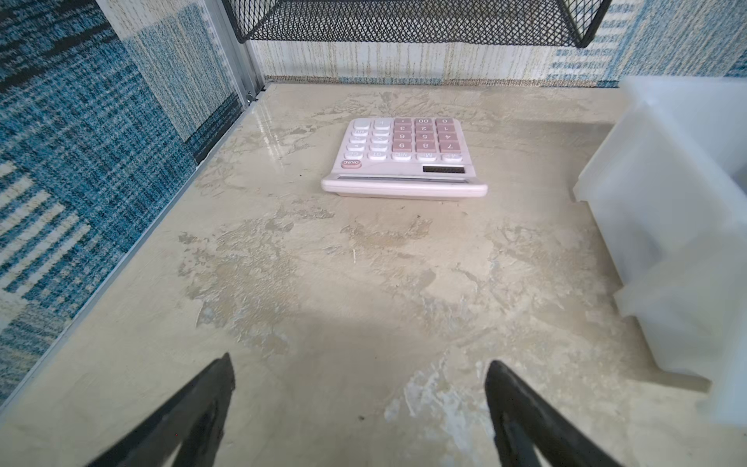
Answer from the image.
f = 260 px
Does a leftward translation of the gripper move it toward the calculator? Yes or no?

No

Horizontally in the frame, is the white bin @ (662,180) to the right or left of the hand?

Right

I need the gripper to get away from the white bin @ (662,180). In the image, should it go down or up?

Down

Which way, closer to the camera or farther from it, must the white bin @ (662,180) be carried to arrive at the calculator?

Farther

If the gripper has to avoid the calculator, which way should it move vertically in the image, up or down?

Down

